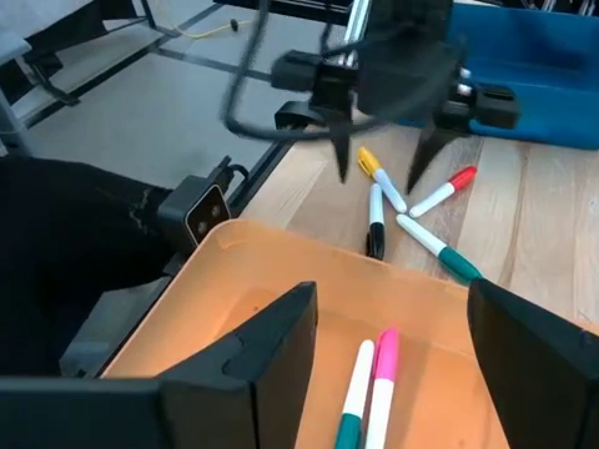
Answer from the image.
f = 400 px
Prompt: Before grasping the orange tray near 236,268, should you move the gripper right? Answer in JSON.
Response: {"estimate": false}

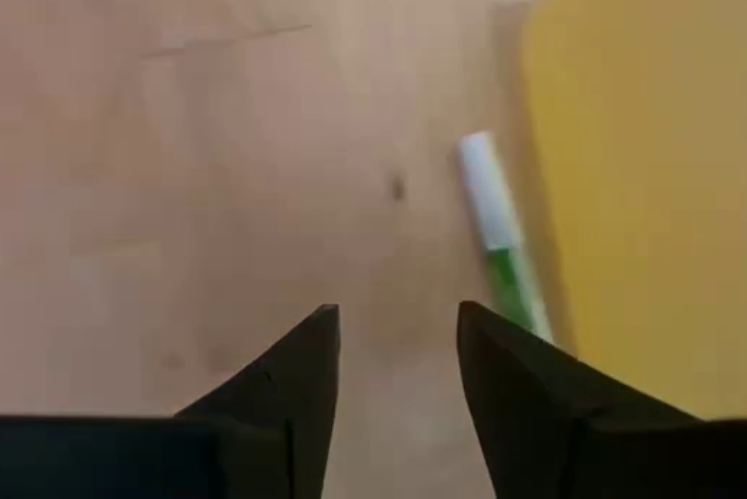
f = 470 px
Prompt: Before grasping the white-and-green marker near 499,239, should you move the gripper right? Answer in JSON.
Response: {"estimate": true}

